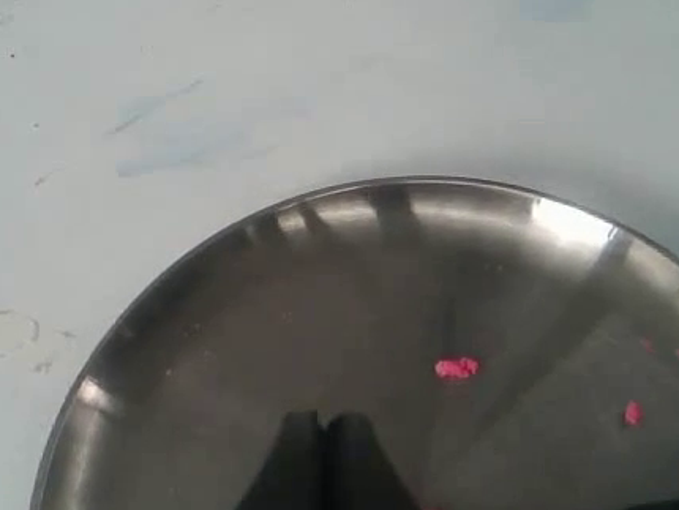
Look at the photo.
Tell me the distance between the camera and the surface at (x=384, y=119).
0.380 metres
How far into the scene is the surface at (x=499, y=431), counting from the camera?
0.279 metres
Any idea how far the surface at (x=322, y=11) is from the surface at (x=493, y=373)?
0.238 metres
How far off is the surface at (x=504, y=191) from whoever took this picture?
0.324 metres
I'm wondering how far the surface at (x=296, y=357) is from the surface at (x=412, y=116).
0.143 metres
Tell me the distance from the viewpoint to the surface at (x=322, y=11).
0.434 metres
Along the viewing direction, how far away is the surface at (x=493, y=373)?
0.292 metres
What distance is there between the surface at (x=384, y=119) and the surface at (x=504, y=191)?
0.083 metres
